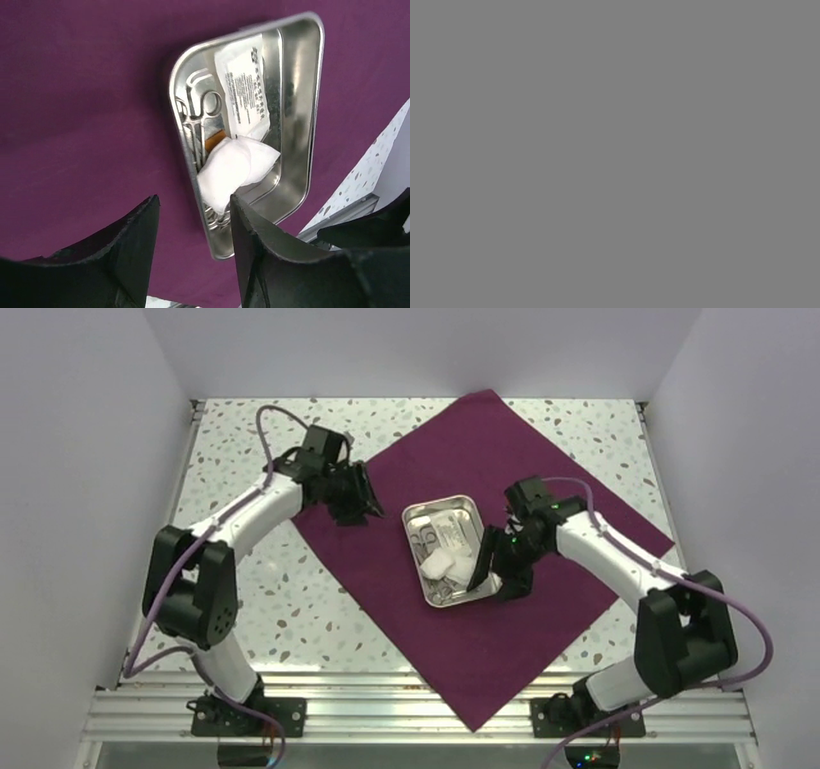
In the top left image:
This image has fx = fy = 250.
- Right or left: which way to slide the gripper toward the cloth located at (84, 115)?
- left
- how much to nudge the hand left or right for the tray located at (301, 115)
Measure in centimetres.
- right 11.9 cm
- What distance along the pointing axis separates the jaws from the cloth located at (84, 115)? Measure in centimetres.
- approx. 6.4 cm
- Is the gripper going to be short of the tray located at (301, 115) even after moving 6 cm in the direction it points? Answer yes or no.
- yes
